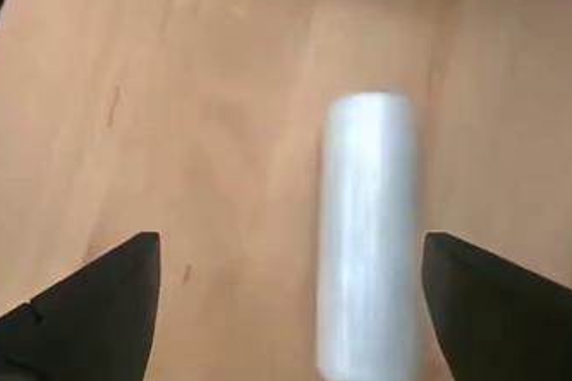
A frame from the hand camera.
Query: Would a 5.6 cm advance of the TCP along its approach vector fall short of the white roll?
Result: No
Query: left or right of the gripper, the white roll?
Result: right
